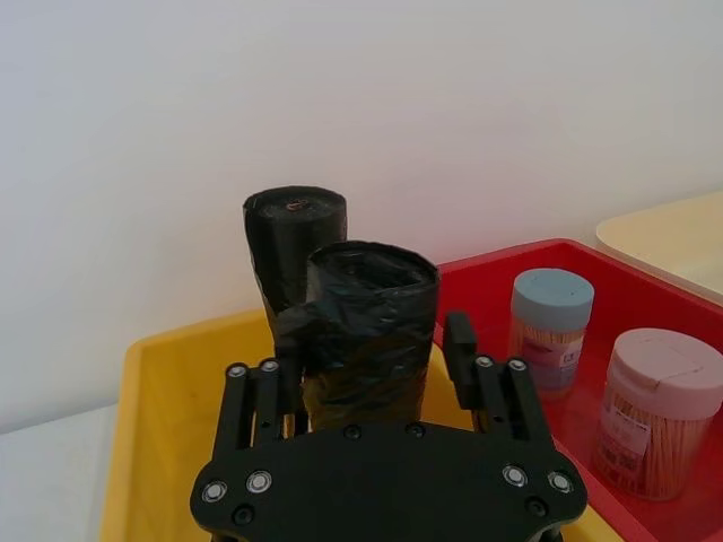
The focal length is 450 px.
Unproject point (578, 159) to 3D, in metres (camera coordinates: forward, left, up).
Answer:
(0.425, -0.210, 0.109)

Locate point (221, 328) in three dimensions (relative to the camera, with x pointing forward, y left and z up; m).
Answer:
(0.306, 0.095, -0.038)

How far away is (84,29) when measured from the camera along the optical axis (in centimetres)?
24.3

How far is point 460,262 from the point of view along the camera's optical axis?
36.5 centimetres

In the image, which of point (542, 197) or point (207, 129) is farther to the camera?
point (542, 197)

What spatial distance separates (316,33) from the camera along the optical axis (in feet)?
0.94

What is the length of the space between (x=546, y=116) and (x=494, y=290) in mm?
162

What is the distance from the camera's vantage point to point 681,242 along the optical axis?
47.7cm

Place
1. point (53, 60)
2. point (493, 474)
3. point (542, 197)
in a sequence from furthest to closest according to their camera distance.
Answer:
point (542, 197) > point (53, 60) > point (493, 474)

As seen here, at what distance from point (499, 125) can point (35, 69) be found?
326mm

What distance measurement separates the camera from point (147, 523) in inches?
8.31

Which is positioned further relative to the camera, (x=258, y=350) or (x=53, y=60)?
(x=258, y=350)

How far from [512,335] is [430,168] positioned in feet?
0.49

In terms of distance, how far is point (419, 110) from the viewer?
338mm

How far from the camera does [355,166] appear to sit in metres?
0.34

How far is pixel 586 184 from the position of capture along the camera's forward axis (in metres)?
0.44

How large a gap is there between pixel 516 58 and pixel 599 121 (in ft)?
0.39
